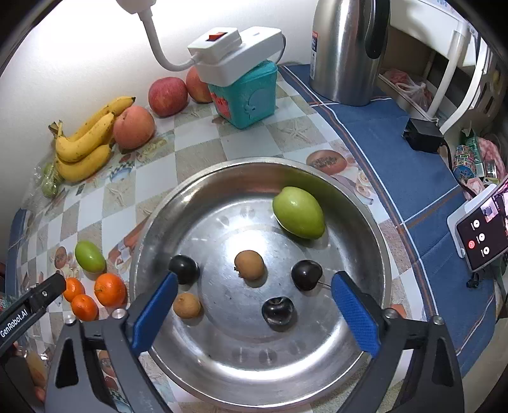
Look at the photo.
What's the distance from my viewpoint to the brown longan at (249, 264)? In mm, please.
Approx. 160 mm.
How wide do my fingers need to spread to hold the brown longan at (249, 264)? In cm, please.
Approx. 2.5 cm.
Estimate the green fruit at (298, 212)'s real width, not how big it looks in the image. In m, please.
Approx. 0.038 m.
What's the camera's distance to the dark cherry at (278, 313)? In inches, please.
Approx. 5.5 in.
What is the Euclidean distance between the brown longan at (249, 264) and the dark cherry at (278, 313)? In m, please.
Approx. 0.047 m.
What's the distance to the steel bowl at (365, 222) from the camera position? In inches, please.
Approx. 6.0 in.
